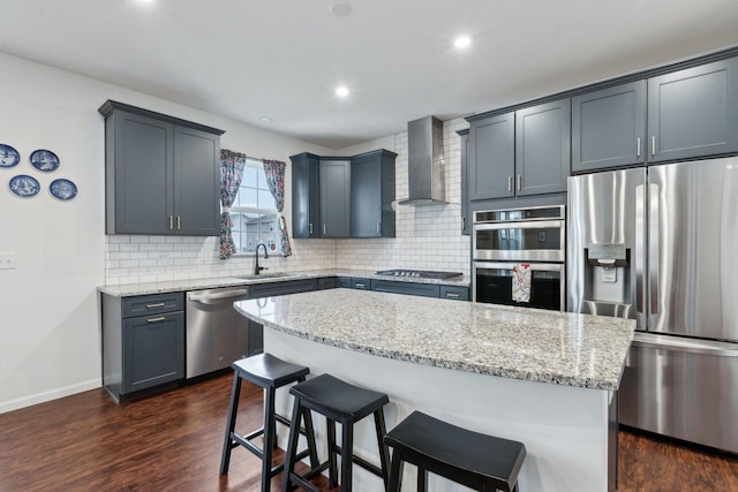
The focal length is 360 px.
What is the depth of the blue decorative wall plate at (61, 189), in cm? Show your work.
Edges: (48, 189), (77, 189)
Physical size ≈ 24.1 cm
Apparent size = 77 - 48 = 29 px
Depth = focal length * physical size / apparent size = 360 * 24.1 / 29 = 299.2 cm
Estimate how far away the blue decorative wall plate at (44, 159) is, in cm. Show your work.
Edges: (29, 160), (59, 160)
Physical size ≈ 24.8 cm
Apparent size = 59 - 29 = 30 px
Depth = focal length * physical size / apparent size = 360 * 24.8 / 30 = 297.6 cm
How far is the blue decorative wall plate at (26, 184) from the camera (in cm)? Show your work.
Edges: (8, 186), (40, 186)
Physical size ≈ 25.1 cm
Apparent size = 40 - 8 = 32 px
Depth = focal length * physical size / apparent size = 360 * 25.1 / 32 = 282.4 cm
